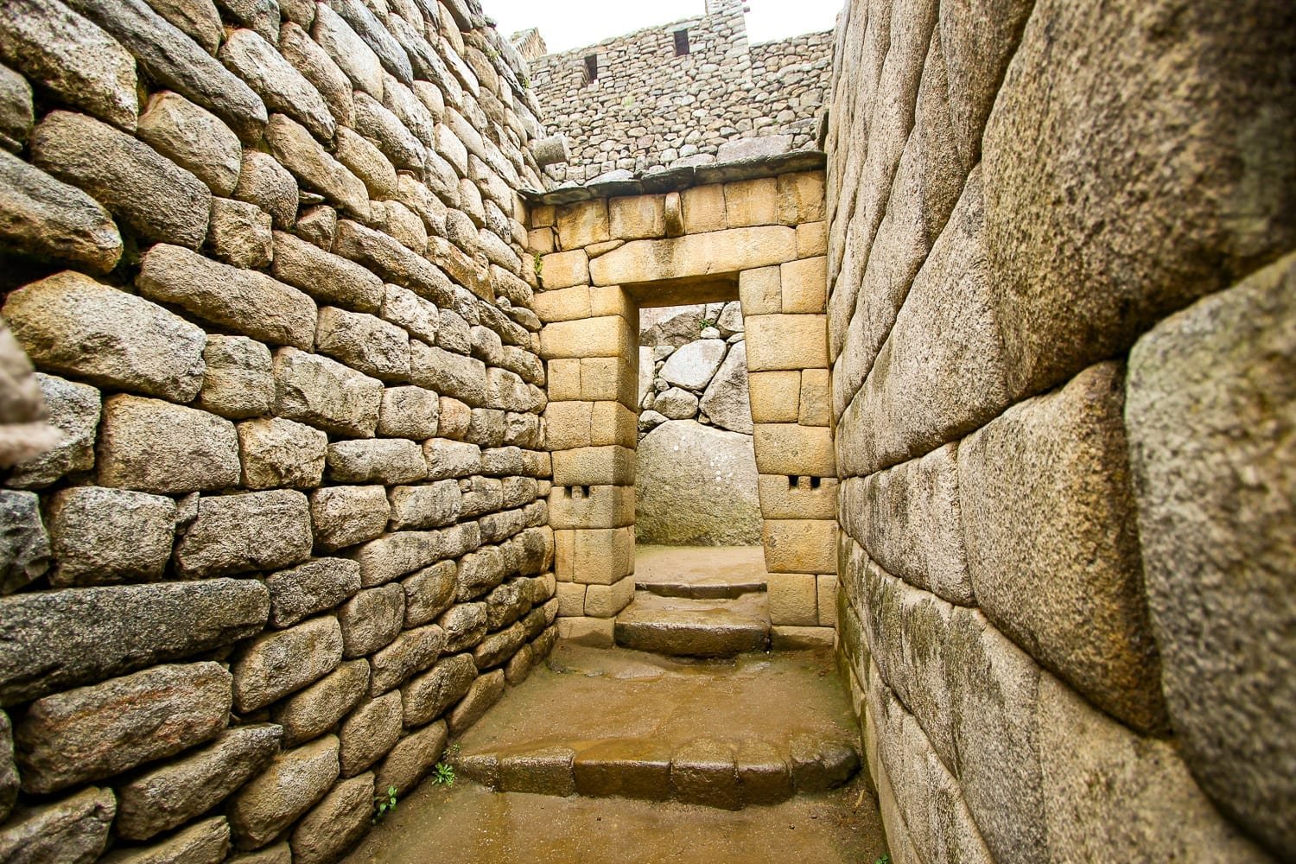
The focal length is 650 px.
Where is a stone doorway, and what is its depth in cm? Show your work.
Position in the image: (604, 376)
Opposite edges: (682, 189), (775, 640)
Size in pixels = sqrt((775 - 682)^2 + (640 - 189)^2) = 460 px
Actual size ≈ 256.5 cm
Distance from the camera = focal length * actual size / size in pixels = 650 * 256.5 / 460 = 362.4 cm
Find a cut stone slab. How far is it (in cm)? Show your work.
Position in the image: (695, 625)
Opposite edges: (616, 625), (769, 625)
Size in pixels = 769 - 616 = 153 px
Actual size ≈ 81.5 cm
Distance from the camera = focal length * actual size / size in pixels = 650 * 81.5 / 153 = 346.2 cm
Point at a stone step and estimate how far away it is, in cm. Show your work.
Position in the image: (669, 729)
Opposite edges: (466, 733), (852, 726)
Size in pixels = sqrt((852 - 466)^2 + (733 - 726)^2) = 386 px
Actual size ≈ 160.5 cm
Distance from the camera = focal length * actual size / size in pixels = 650 * 160.5 / 386 = 270.3 cm
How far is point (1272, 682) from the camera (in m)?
0.854
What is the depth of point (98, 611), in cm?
159.9
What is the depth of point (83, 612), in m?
1.579
